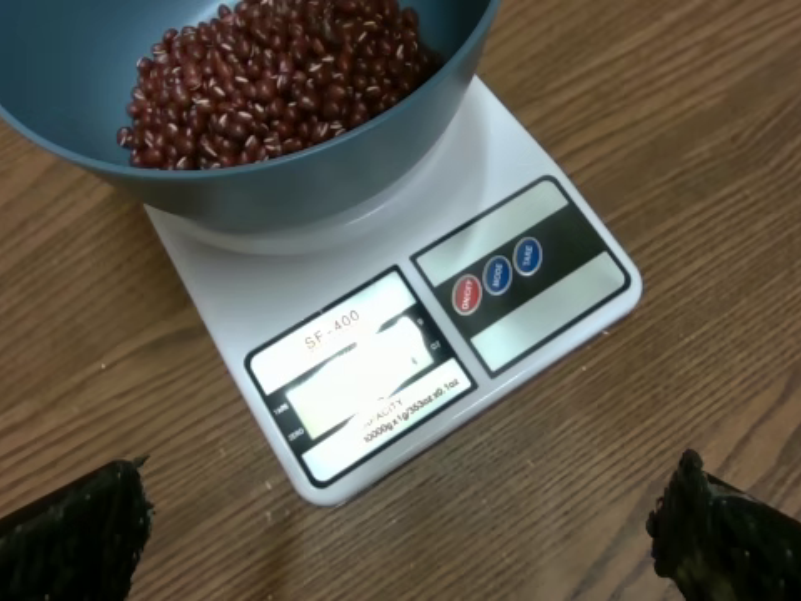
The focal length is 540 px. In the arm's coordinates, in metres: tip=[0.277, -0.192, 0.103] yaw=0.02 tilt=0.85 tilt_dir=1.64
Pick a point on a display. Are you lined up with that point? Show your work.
Display: pixel (361, 373)
Going straight down, the gripper lands at: (426, 512)
Offset right in the picture ≈ -0.023 m
Offset up in the picture ≈ 0.046 m
Picture right, in the arm's axes = (cos(yaw), sin(yaw)) = (cos(0.02), sin(0.02)) = (1.000, 0.020)
Picture up, in the arm's axes = (-sin(yaw), cos(yaw)) = (-0.020, 1.000)
Move = offset right × picture right + offset up × picture up = -0.023 × (1.000, 0.020) + 0.046 × (-0.020, 1.000) = (-0.024, 0.046) m
Target = tip + move = (0.277, -0.192) + (-0.024, 0.046) = (0.253, -0.146) m
Distance to move = √((-0.024)² + 0.046²) = 0.052 m
Lined up (within 0.02 m)? 0.052 ≥ 0.02, so no
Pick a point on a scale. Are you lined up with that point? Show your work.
Scale: pixel (389, 311)
Going straight down, the gripper lands at: (426, 512)
Offset right in the picture ≈ -0.013 m
Offset up in the picture ≈ 0.070 m
Picture right, in the arm's axes = (cos(yaw), sin(yaw)) = (cos(0.02), sin(0.02)) = (1.000, 0.020)
Picture up, in the arm's axes = (-sin(yaw), cos(yaw)) = (-0.020, 1.000)
Move = offset right × picture right + offset up × picture up = -0.013 × (1.000, 0.020) + 0.070 × (-0.020, 1.000) = (-0.014, 0.070) m
Target = tip + move = (0.277, -0.192) + (-0.014, 0.070) = (0.263, -0.122) m
Distance to move = √((-0.014)² + 0.070²) = 0.071 m
Lined up (within 0.02 m)? 0.071 ≥ 0.02, so no
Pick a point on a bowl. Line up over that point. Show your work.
Bowl: pixel (52, 50)
Going straight down, the gripper lands at: (426, 512)
Offset right in the picture ≈ -0.127 m
Offset up in the picture ≈ 0.147 m
Picture right, in the arm's axes = (cos(yaw), sin(yaw)) = (cos(0.02), sin(0.02)) = (1.000, 0.020)
Picture up, in the arm's axes = (-sin(yaw), cos(yaw)) = (-0.020, 1.000)
Move = offset right × picture right + offset up × picture up = -0.127 × (1.000, 0.020) + 0.147 × (-0.020, 1.000) = (-0.130, 0.144) m
Target = tip + move = (0.277, -0.192) + (-0.130, 0.144) = (0.147, -0.048) m
Distance to move = √((-0.130)² + 0.144²) = 0.194 m
Lined up already (within 0.02 m)? 0.194 ≥ 0.02, so no
